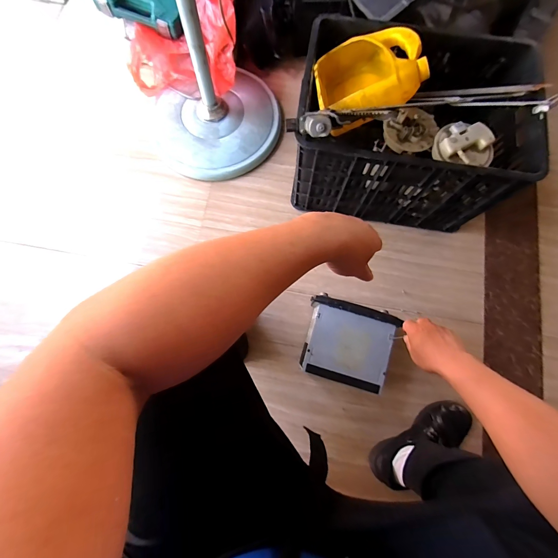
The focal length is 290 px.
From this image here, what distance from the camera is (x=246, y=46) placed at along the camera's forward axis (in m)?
0.902

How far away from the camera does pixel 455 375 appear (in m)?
0.427

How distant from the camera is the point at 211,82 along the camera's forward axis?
778mm

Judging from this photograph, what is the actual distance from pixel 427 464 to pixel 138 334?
65.2 centimetres

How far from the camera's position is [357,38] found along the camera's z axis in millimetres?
645

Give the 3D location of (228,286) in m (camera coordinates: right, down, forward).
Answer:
(-0.039, 0.006, 0.224)

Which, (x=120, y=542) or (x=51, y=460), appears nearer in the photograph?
(x=51, y=460)

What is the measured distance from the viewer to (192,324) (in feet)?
0.673

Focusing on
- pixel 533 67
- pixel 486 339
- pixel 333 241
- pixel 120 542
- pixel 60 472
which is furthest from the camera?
pixel 486 339

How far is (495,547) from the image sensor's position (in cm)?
30.6

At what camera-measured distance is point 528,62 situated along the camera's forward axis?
62.2cm

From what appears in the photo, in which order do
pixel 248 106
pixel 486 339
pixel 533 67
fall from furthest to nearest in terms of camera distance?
pixel 248 106, pixel 486 339, pixel 533 67

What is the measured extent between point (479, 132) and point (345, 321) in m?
0.475

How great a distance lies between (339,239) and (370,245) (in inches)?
2.33

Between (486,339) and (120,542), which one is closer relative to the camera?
(120,542)

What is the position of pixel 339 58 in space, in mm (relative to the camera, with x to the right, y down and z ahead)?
(147, -532, 701)

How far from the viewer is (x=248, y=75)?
36.03 inches

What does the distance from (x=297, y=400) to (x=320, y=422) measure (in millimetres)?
79

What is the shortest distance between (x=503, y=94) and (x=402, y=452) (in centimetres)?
79.5

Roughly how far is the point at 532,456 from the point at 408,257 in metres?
0.565

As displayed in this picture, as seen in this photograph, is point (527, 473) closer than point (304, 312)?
Yes

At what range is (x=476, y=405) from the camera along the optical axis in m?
0.393

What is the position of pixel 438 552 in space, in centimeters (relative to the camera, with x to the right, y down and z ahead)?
(17.9, 30.7, 32.6)
